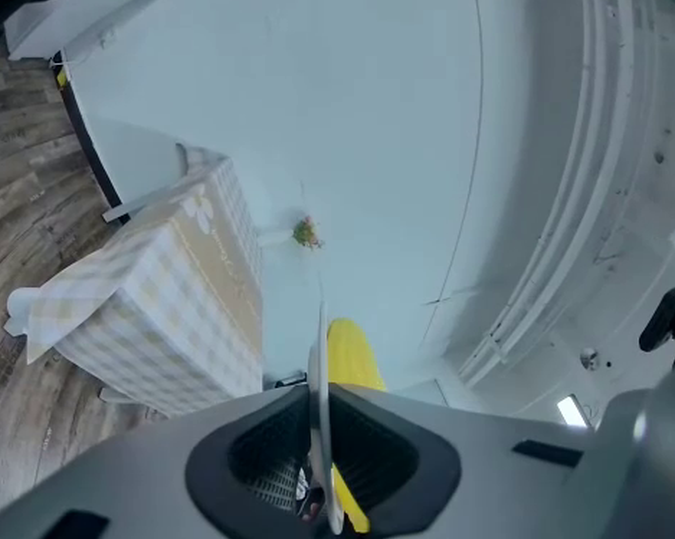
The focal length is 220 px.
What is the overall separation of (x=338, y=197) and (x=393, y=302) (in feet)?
3.505

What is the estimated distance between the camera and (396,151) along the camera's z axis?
108.2 cm

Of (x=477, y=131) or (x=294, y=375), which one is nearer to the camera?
(x=477, y=131)

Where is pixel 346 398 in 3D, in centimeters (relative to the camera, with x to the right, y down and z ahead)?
(0.5, 5.7, 8.7)

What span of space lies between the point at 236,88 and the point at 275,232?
2.420ft

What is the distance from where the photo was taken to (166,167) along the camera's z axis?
2.702 ft

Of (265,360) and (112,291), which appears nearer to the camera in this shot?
(112,291)

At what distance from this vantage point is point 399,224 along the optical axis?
4.501 feet

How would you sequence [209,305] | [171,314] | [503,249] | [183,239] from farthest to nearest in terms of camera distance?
1. [503,249]
2. [209,305]
3. [183,239]
4. [171,314]

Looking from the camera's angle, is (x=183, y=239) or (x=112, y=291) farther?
(x=183, y=239)

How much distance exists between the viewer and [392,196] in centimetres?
124.0

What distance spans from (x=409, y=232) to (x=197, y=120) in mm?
1345

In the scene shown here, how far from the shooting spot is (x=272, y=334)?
1749 mm

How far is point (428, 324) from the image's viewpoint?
2235 mm

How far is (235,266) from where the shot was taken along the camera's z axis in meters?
0.703

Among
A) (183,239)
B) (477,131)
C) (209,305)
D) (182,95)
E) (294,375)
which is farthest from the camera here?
(294,375)

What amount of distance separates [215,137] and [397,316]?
1.944 metres

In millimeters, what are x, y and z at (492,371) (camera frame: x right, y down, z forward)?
(2181, 1364, 2538)

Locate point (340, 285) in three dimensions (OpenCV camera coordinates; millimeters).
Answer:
(22, 114, 1571)

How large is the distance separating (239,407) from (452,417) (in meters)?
0.084

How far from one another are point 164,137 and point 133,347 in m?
0.994

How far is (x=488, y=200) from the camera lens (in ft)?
4.664

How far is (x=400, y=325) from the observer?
6.949 ft
